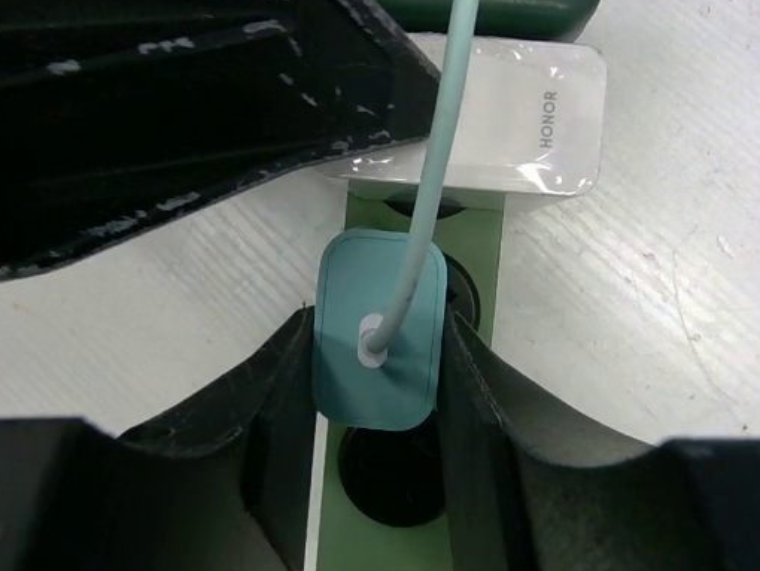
[request] Give the distance from the end effector fingertips to the green power strip near <373, 561>. Give it in cm. No need to be exact. Reply in plain English.
[reply] The green power strip near <373, 561> lies roughly 7 centimetres from the fingertips.
